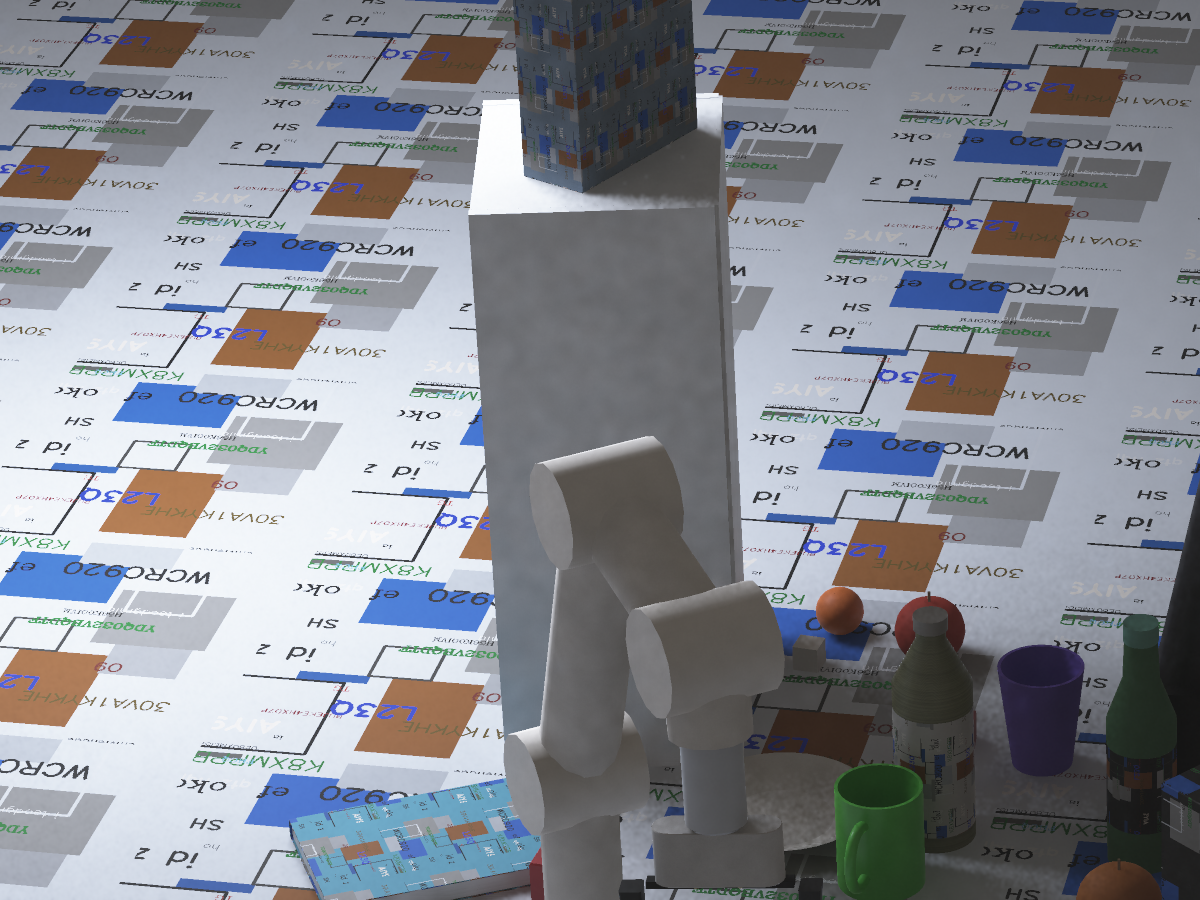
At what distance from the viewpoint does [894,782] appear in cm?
469.1

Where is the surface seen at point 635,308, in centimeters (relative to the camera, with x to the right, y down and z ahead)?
(3.0, -12.1, 467.6)

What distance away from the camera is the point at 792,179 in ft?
19.613

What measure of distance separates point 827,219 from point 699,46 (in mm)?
501

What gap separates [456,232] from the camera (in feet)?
19.362

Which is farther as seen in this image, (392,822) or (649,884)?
(392,822)

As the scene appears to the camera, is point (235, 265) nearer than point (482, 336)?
No

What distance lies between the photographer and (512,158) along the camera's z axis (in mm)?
4739

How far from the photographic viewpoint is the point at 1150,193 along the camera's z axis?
5.899 metres

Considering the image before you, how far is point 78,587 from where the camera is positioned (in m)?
5.237

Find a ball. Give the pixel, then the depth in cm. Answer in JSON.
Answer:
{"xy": [839, 610], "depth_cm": 505.2}

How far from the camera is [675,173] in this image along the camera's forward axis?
4694 mm

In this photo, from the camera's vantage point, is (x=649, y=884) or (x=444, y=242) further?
(x=444, y=242)

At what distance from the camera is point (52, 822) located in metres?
4.854

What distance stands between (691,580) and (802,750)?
2.367 feet

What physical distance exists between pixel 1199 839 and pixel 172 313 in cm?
170.5

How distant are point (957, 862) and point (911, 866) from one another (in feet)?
0.236

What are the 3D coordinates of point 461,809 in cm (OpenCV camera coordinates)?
(-12.2, 31.6, 480.2)

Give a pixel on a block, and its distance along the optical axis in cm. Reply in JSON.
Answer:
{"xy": [809, 653], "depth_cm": 501.3}
